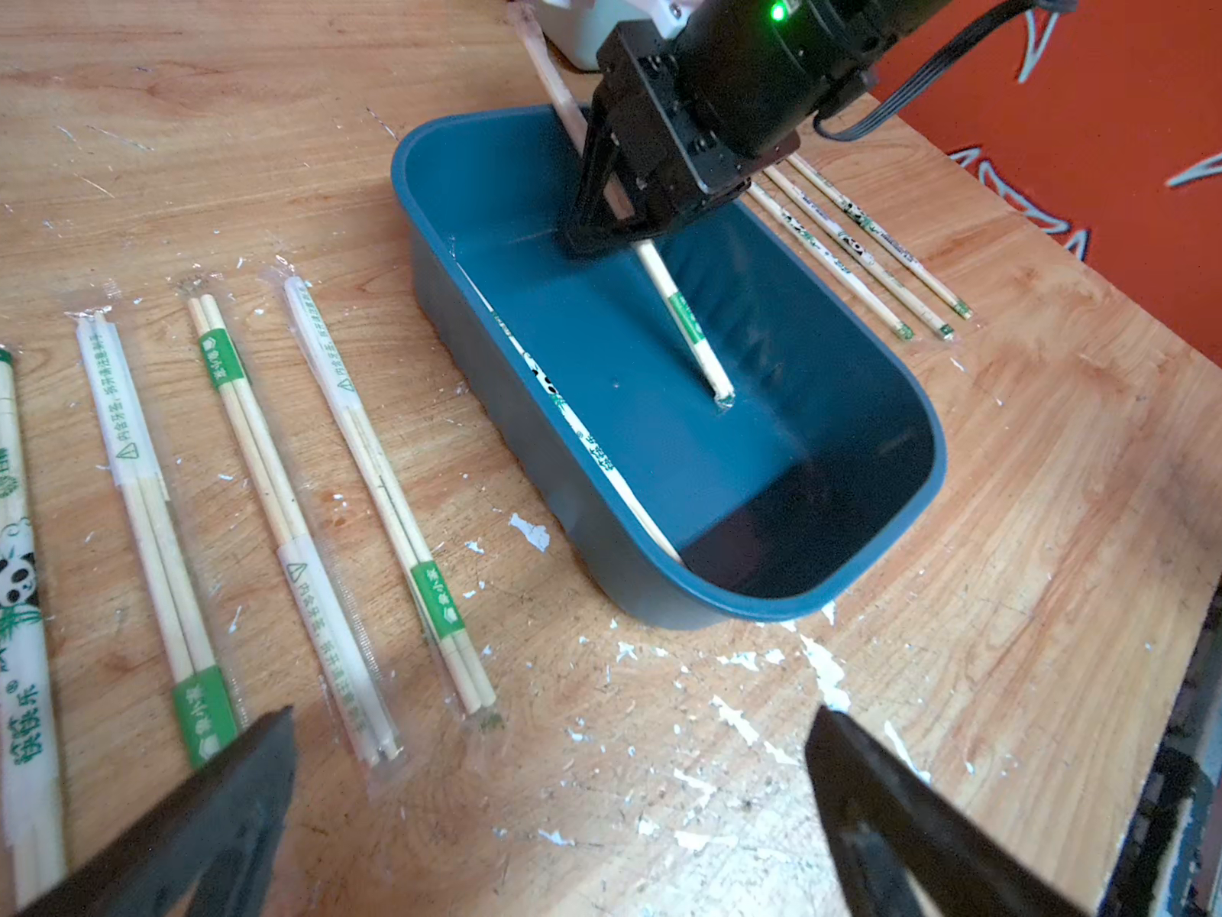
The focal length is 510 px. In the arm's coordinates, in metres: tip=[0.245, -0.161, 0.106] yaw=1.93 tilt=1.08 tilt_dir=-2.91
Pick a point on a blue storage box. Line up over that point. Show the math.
Blue storage box: at (785, 485)
Spot straight below the gripper: (481, 771)
Offset right in the picture ≈ 0.145 m
Offset up in the picture ≈ 0.118 m
Picture right, in the arm's axes = (cos(yaw), sin(yaw)) = (cos(1.93), sin(1.93)) = (-0.352, 0.936)
Picture up, in the arm's axes = (-sin(yaw), cos(yaw)) = (-0.936, -0.352)
Move = offset right × picture right + offset up × picture up = 0.145 × (-0.352, 0.936) + 0.118 × (-0.936, -0.352) = (-0.161, 0.094) m
Goal = tip + move = (0.245, -0.161) + (-0.161, 0.094) = (0.084, -0.067) m
Distance to move = √((-0.161)² + 0.094²) = 0.186 m
Already lined up (within 0.02 m)? 0.186 ≥ 0.02, so no
